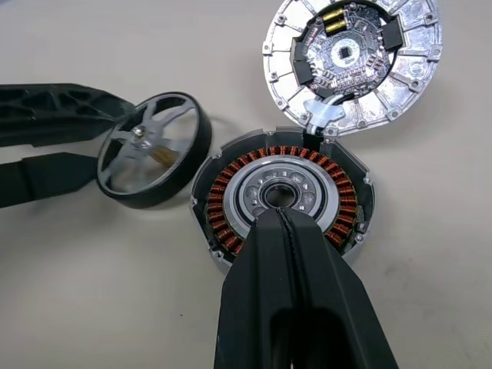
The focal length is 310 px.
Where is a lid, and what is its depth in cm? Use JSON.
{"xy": [347, 64], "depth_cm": 16.7}
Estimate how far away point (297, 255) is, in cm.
6.8
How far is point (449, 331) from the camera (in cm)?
12.5
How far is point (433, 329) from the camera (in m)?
0.13
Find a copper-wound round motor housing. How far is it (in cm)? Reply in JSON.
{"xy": [286, 167], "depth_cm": 16.5}
